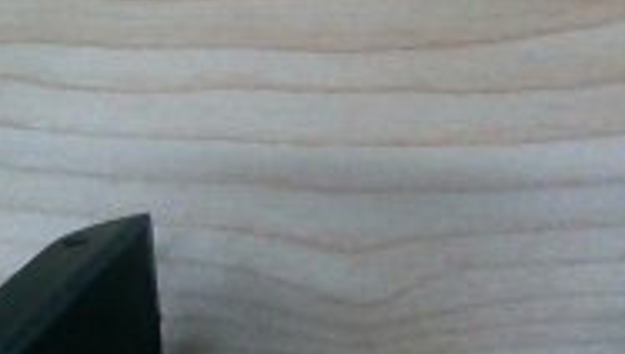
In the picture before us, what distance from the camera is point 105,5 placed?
5.52 inches

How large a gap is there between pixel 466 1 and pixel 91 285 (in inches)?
3.53

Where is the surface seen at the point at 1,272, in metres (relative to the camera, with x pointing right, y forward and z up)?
(-0.046, 0.112, -0.015)

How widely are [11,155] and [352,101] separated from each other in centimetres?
5.7

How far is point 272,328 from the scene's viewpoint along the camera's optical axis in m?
0.104

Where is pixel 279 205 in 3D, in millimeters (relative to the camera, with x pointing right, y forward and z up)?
(-5, 115, -5)

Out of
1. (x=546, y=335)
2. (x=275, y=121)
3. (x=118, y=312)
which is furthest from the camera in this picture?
(x=275, y=121)

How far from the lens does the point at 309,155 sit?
0.119 m

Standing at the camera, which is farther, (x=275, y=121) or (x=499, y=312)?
(x=275, y=121)

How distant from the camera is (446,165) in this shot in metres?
0.116

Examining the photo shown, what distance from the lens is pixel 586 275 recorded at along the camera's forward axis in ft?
0.342

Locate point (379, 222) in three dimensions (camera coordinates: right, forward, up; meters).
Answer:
(0.011, 0.112, -0.007)

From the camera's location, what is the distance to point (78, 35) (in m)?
0.137

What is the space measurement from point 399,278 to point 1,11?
9.0cm

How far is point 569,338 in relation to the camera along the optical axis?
10.0cm

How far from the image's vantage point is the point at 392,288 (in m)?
0.106

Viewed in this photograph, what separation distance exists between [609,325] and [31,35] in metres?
0.111

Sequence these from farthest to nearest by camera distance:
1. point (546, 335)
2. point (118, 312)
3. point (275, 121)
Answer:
point (275, 121) → point (546, 335) → point (118, 312)

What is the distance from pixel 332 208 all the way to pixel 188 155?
0.026 metres

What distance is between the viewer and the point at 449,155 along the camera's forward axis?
11.7cm
